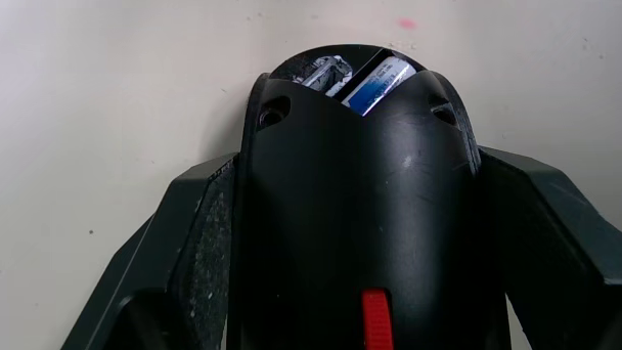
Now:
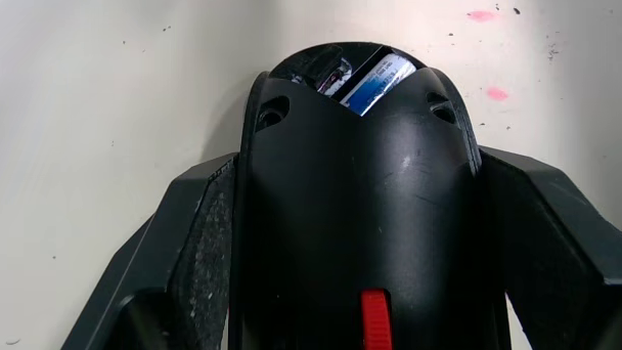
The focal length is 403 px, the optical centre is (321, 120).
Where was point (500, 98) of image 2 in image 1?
[410, 26]
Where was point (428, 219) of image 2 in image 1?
on the gripper
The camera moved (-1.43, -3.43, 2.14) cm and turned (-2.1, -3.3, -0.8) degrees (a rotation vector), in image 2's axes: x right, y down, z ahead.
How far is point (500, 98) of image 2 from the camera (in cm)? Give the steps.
In image 1: (410, 26)
Lens distortion: small
With the camera's turn undone = (410, 26) rotated by (2.1, 3.3, 0.8) degrees = (437, 10)
Disparity in y = 10 - 98 = -88 px
Pixels from centre = 10 - 120 = -110 px
Depth = (focal length * move down - pixels from centre * move ahead) / disparity = (403 * (-3.43) - (-110) * 2.14) / (-88) = (-1382.29 - (-235.4)) / (-88) = -1146.89 / (-88) = 13.0 cm
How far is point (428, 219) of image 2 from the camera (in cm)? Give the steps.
In image 1: it moves with the camera, so can't triangulate
Depth by eye: about 8.2 cm
